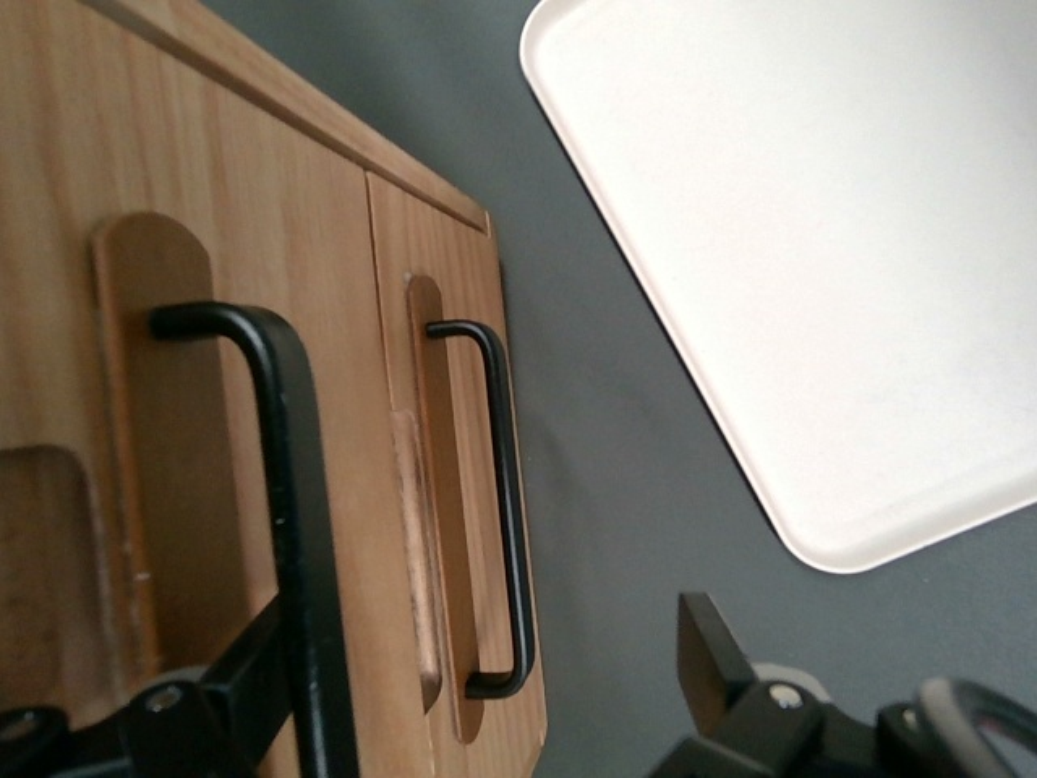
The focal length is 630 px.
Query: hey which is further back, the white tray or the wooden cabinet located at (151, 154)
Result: The white tray
